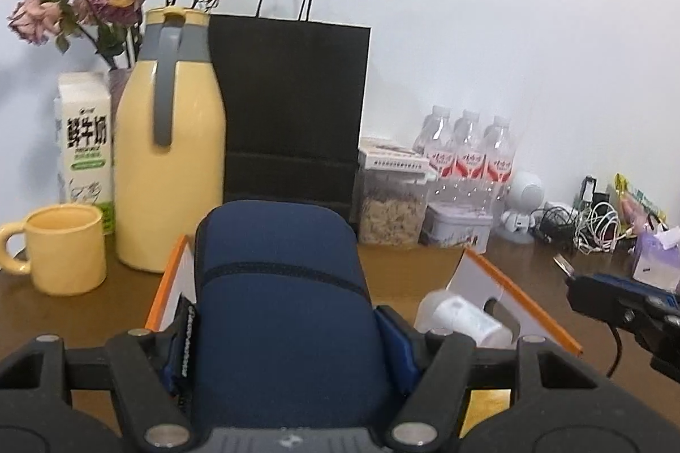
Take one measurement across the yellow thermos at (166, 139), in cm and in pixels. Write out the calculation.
Physical size ≈ 13.4 cm
Edges: (113, 138), (225, 141)
Size in the image = √((225 − 113)² + (141 − 138)²) = 112 px
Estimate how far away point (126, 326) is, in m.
0.379
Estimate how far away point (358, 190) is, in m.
0.648
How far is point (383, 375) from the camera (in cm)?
11.2
